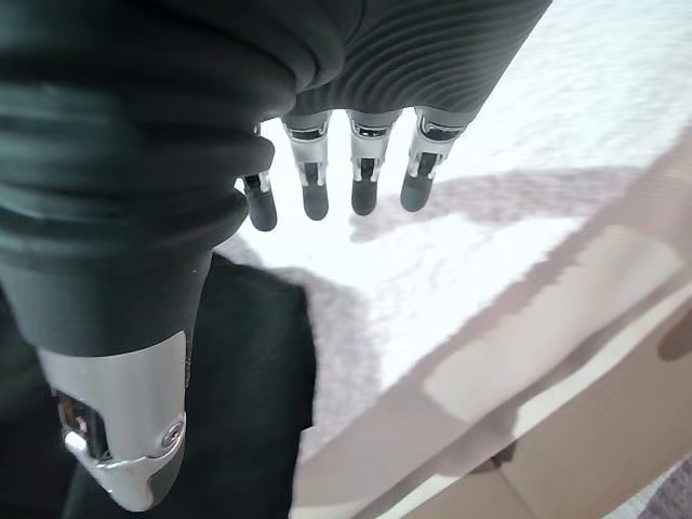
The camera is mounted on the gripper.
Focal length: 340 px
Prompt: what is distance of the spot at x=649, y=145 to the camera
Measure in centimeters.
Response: Approximately 16.4 centimeters.

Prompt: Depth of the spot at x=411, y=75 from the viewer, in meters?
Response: Approximately 0.092 meters.

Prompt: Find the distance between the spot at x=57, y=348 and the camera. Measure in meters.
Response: Approximately 0.052 meters.

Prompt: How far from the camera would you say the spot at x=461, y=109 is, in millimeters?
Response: Approximately 112 millimeters.

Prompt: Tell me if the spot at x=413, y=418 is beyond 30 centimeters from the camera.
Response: No.

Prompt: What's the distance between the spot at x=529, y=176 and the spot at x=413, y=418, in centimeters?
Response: Approximately 14.6 centimeters.

